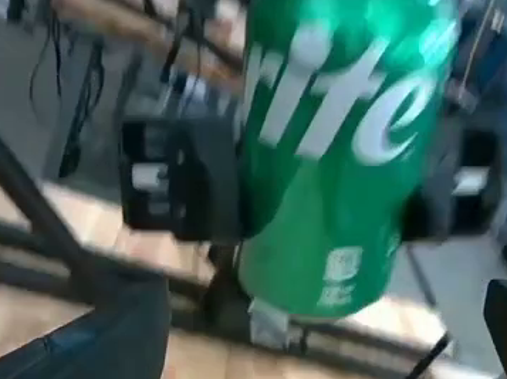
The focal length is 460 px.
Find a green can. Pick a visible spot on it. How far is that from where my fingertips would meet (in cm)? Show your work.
Where the fingertips would meet: at (341, 301), depth ≈ 10.9 cm
Green can: at (351, 34), depth ≈ 12.1 cm
Forward = object depth - fingertip depth = 12.1 - 10.9 = 1.2 cm
Right of the fingertips ≈ 0.4 cm
Down from the fingertips ≈ -6.8 cm
Total distance = √(forward² + right² + down²) = √(1.2² + 0.4² + (-6.8)²) = 6.9 cm
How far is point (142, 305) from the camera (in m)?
0.088
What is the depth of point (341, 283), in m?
0.163
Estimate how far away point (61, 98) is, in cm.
149.5
